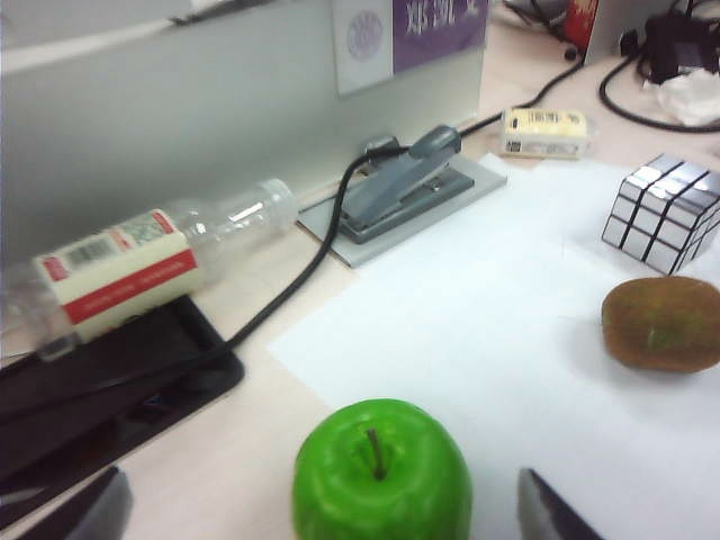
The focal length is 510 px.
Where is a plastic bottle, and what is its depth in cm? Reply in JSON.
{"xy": [79, 291], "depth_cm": 31.4}
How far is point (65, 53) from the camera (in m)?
0.310
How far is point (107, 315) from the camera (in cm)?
32.9
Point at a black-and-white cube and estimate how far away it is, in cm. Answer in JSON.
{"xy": [664, 222], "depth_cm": 36.1}
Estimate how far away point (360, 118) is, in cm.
46.6
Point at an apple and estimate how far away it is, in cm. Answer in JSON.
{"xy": [384, 475], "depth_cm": 20.8}
